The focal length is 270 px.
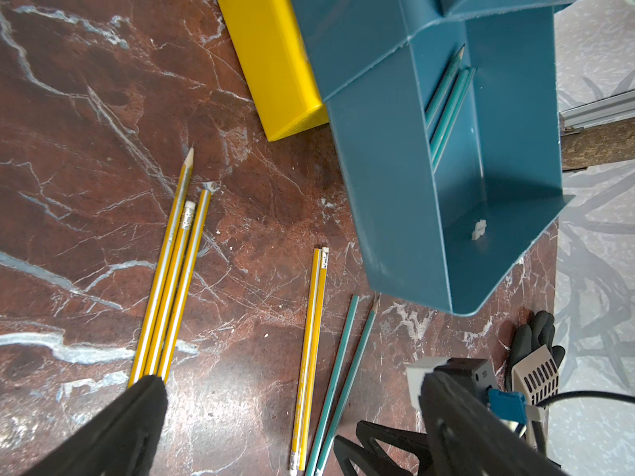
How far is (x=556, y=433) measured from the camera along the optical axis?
63.6 cm

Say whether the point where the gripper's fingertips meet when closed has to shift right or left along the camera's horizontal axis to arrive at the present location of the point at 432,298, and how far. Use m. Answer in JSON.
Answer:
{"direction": "right", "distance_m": 0.070}

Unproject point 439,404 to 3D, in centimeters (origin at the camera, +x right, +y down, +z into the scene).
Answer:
(3.8, 5.0, 8.9)

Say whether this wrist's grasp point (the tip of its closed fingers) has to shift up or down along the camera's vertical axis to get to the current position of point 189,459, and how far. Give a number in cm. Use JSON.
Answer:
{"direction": "down", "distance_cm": 10.3}

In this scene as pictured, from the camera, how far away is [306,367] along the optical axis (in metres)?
0.243

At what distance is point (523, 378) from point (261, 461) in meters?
0.446

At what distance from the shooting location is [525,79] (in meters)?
0.234

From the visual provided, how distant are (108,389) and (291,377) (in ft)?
0.458

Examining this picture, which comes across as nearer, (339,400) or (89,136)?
(89,136)

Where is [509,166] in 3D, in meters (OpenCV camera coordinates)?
(0.176, -0.063, 0.266)

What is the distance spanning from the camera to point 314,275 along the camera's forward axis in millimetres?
251

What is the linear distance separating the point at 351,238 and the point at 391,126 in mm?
159

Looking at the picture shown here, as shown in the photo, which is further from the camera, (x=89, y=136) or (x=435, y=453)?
(x=89, y=136)

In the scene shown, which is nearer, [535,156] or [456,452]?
[456,452]

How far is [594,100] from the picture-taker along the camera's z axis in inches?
25.92

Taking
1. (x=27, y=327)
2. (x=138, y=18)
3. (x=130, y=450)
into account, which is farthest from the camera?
(x=138, y=18)

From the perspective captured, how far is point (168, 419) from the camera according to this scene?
0.180m

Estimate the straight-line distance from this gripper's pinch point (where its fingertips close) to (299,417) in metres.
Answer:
0.175

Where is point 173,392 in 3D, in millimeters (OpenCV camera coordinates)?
(-104, 104, 182)

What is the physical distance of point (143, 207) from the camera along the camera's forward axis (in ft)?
0.566

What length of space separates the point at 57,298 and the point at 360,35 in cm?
21.4

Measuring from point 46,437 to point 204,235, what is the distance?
0.144 m

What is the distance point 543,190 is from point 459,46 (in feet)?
0.459

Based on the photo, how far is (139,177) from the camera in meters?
0.171

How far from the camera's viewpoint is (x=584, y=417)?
2.004ft

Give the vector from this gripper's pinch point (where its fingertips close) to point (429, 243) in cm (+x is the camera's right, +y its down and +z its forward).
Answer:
(6.5, -4.7, 4.7)

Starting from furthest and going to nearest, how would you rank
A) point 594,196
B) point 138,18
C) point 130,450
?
1. point 594,196
2. point 138,18
3. point 130,450
